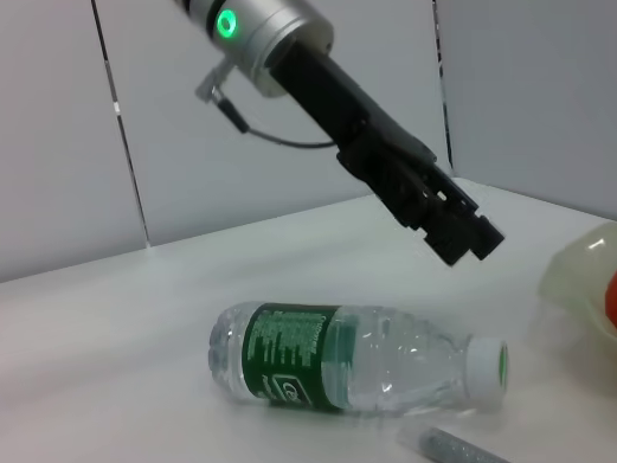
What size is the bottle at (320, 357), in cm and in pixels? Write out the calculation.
Actual size: about 18.0 cm
Edges: (208, 353), (507, 364)
Size in the image = sqrt((507 - 208)^2 + (364 - 353)^2) = 299 px
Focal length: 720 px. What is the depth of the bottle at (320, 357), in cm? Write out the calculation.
Depth = focal length * actual size / size in the image = 720 * 18.0 / 299 = 43.3 cm
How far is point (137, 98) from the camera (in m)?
0.822
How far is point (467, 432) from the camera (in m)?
0.389
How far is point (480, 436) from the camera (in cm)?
38.5
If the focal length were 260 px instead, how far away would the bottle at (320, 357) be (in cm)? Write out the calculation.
Depth = focal length * actual size / size in the image = 260 * 18.0 / 299 = 15.7 cm
